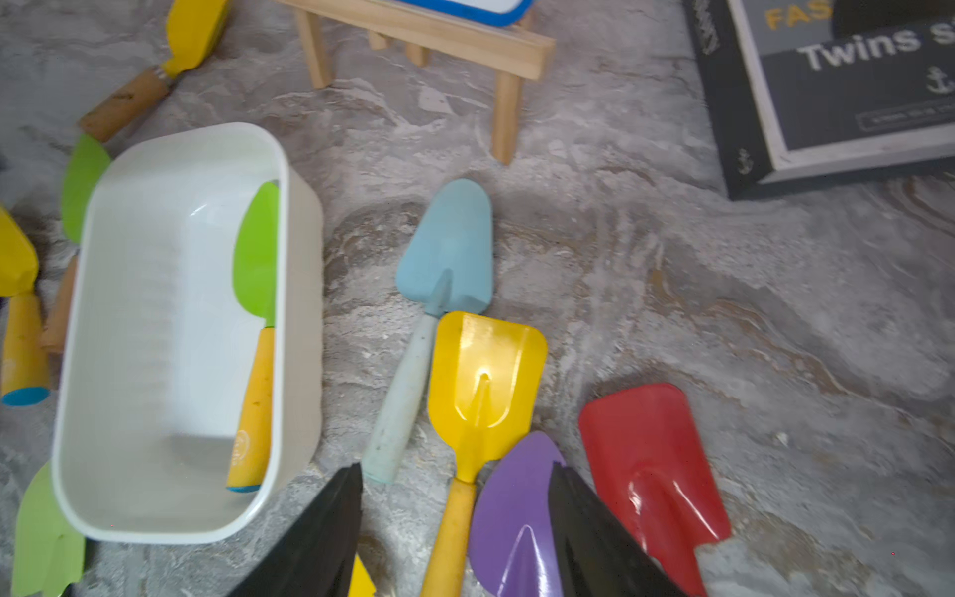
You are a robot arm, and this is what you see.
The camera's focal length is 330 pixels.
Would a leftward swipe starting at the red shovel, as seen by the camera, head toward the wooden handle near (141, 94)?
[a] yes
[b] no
a
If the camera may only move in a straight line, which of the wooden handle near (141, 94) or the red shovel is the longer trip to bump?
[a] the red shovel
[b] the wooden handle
b
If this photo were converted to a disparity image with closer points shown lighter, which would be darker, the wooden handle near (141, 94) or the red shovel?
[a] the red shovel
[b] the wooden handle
b
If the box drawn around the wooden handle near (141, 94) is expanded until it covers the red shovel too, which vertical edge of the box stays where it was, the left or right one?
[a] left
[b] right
a
